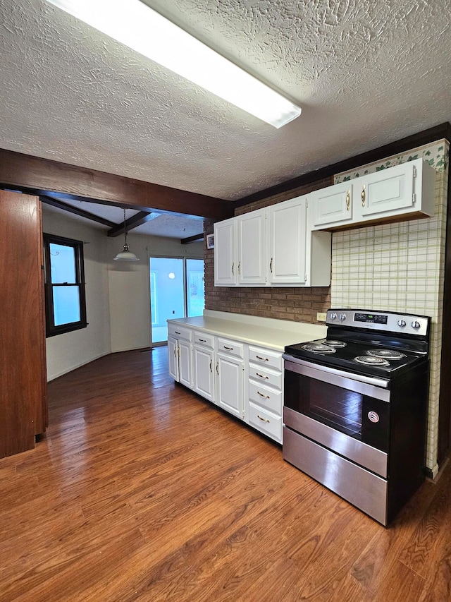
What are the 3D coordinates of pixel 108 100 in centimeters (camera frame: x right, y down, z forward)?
(-66, -113, 155)

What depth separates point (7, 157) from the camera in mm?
2168

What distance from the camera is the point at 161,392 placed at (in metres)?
3.59

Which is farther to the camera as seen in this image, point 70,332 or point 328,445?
point 70,332

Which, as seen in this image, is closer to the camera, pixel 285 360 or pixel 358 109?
pixel 358 109

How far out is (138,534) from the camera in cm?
157

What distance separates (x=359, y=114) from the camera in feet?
5.65

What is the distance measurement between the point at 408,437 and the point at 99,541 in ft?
6.29

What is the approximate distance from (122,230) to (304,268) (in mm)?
3769

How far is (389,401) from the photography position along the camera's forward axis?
1508mm

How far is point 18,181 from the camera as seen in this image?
87.4 inches

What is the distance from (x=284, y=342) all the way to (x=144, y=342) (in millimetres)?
4494

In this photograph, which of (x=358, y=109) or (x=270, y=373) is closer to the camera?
(x=358, y=109)

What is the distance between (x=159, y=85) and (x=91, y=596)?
2487 millimetres

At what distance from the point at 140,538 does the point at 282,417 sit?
1215 millimetres

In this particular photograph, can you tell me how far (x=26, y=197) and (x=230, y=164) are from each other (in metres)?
1.74

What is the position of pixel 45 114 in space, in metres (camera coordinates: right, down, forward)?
(-1.11, -1.15, 1.69)

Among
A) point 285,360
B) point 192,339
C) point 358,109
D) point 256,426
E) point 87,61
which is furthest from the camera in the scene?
point 192,339

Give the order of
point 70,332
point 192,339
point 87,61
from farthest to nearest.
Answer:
point 70,332 → point 192,339 → point 87,61

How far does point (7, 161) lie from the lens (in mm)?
2168

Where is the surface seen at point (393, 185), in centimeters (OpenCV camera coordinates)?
(110, -75, 179)

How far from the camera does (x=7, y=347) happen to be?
228 centimetres

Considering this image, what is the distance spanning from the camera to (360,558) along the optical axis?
1.41 m
